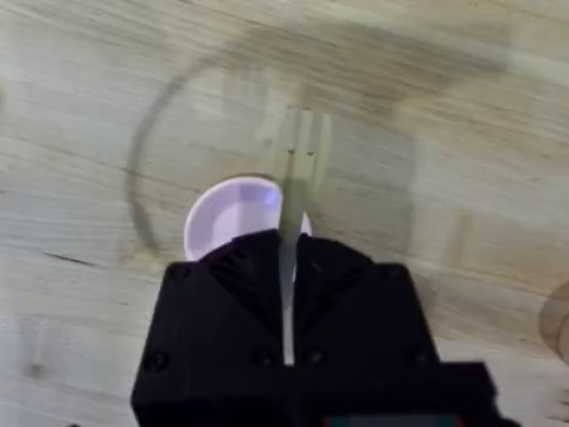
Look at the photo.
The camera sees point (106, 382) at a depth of 29.9 centimetres.
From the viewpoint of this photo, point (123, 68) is 25.3 centimetres away.
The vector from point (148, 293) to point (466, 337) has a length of 21.9 centimetres.
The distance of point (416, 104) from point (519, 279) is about 14.0 centimetres.
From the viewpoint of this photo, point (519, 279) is 29.6 centimetres away.
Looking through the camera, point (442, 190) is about 27.9 centimetres away.
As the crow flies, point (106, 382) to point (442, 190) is 26.0 centimetres.
